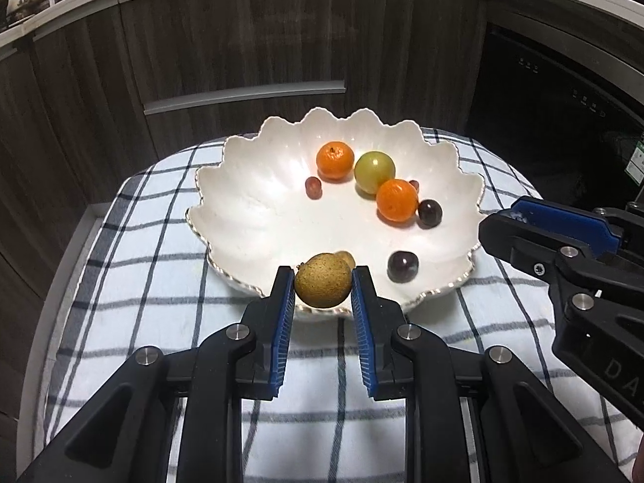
Leaving out the nearer of the green fruit seen at 374,170 and the brown longan to the camera, is the green fruit seen at 374,170 the one left? -> Yes
Adding atmospheric haze in post, where far objects fade toward gray, which of the brown longan or the green fruit seen at 374,170 would keep more of its original color? -> The brown longan
